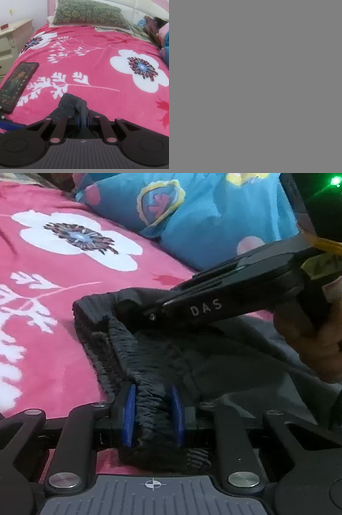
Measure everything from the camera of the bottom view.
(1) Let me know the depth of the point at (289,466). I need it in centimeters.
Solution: The depth is 6.9 cm.
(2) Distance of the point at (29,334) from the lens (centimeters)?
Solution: That's 18.5 cm.
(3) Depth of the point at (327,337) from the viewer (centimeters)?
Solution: That's 17.8 cm.
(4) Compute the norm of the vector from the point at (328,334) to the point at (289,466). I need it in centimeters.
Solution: Roughly 13.4 cm in a straight line.
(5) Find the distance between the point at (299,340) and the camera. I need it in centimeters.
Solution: 19.4 cm or so.
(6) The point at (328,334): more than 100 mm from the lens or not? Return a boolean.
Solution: true
